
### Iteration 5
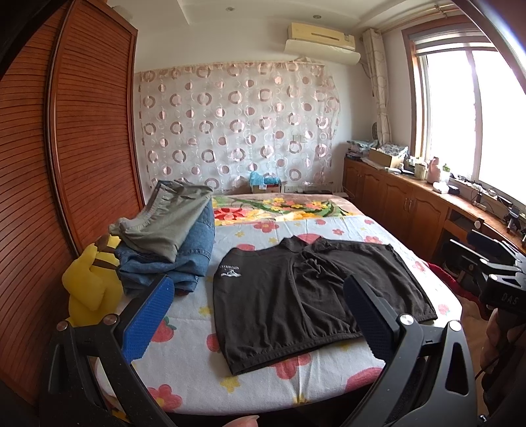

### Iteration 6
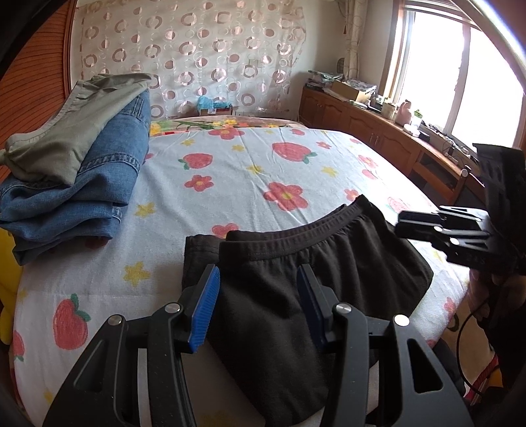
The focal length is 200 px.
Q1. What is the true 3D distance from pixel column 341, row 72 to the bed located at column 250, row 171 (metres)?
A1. approx. 2.21 m

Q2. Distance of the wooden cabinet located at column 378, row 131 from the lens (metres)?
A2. approx. 1.18 m

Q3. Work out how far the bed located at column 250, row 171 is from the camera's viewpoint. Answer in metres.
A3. approx. 0.26 m

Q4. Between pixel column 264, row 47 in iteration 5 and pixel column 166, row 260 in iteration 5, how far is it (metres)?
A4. approx. 2.23 m

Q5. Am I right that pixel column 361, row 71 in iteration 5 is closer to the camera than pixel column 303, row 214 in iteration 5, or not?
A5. no

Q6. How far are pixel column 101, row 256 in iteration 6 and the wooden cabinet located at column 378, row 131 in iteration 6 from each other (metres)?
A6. approx. 1.61 m

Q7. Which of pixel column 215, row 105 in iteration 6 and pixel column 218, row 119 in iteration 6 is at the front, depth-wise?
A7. pixel column 218, row 119 in iteration 6

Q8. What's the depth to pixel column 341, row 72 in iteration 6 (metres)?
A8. approx. 1.60 m

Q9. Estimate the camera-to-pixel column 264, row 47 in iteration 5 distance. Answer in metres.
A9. approx. 1.52 m

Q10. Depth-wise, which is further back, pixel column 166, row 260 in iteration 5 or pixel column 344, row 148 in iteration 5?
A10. pixel column 344, row 148 in iteration 5

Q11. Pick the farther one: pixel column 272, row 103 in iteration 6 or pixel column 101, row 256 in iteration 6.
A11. pixel column 272, row 103 in iteration 6

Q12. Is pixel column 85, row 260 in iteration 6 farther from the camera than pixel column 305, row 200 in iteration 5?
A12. no

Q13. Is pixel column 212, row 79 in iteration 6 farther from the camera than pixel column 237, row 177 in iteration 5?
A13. no

